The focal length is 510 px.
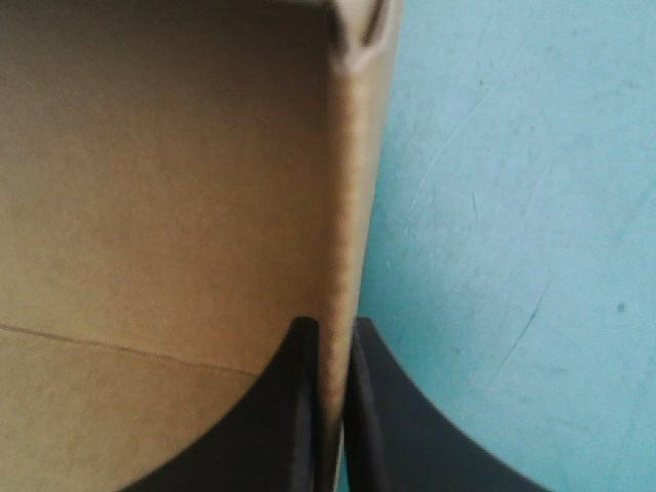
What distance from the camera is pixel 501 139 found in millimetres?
228

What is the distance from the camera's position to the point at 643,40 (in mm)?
226

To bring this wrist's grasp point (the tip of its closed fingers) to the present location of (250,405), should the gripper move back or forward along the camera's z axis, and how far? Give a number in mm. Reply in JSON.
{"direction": "back", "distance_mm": 40}

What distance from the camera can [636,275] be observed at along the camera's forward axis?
220mm

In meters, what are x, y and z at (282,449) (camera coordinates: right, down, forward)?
(-0.006, 0.031, 0.069)

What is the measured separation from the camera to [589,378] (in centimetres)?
21.8

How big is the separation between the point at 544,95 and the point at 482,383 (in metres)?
0.130

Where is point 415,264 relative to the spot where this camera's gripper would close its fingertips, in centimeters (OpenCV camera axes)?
(3.9, -1.3, 10.5)

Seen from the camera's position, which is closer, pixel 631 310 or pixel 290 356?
pixel 290 356

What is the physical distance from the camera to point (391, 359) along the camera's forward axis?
97 millimetres

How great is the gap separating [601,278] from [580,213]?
0.095 feet

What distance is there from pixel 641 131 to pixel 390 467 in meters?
0.217

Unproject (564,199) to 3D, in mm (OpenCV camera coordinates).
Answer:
(104, -10, 224)

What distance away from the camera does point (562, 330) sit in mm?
221

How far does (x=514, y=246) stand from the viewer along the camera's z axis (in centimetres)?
22.4

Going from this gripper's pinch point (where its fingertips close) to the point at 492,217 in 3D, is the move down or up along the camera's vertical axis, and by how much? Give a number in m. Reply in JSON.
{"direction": "up", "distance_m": 0.034}

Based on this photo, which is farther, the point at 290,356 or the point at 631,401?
the point at 631,401

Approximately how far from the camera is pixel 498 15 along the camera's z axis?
9.11 inches

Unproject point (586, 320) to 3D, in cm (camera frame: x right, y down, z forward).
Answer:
(11.2, 4.2, 22.0)

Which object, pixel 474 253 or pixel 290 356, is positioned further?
pixel 474 253

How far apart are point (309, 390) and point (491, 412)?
161mm

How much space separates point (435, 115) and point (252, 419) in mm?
183

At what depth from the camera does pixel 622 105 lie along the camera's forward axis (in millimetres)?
225

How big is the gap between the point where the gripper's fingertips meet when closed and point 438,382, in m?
0.118

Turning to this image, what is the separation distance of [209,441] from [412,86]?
0.194 m
